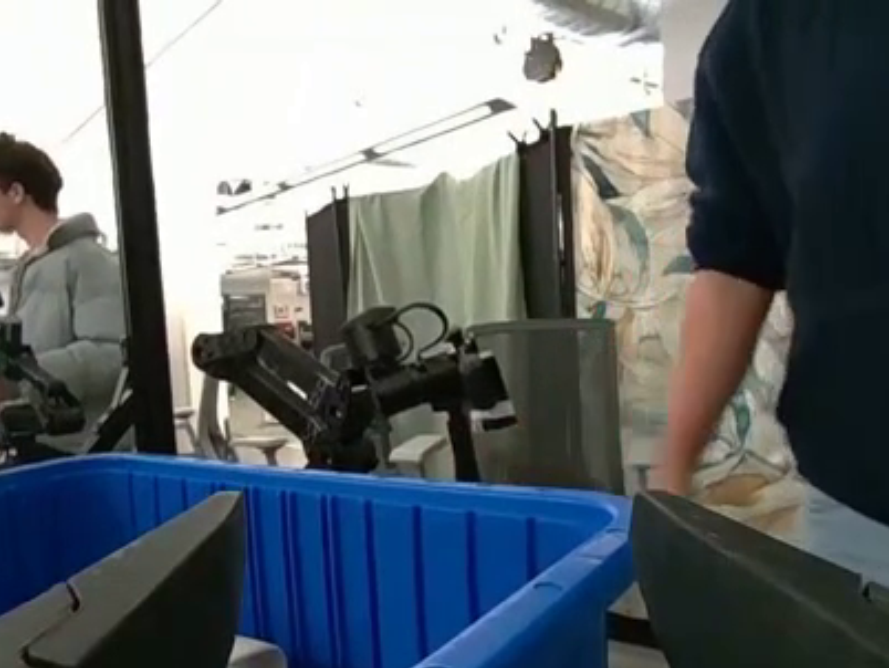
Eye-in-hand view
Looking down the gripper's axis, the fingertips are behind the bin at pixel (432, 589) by 21.6 cm.
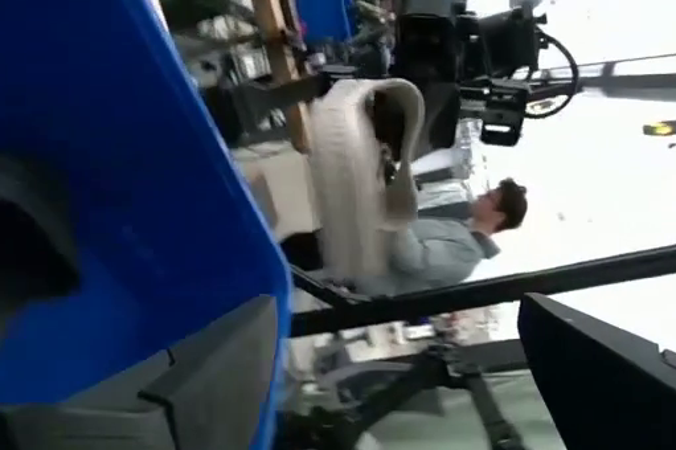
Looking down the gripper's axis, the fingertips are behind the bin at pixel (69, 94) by 26.4 cm.
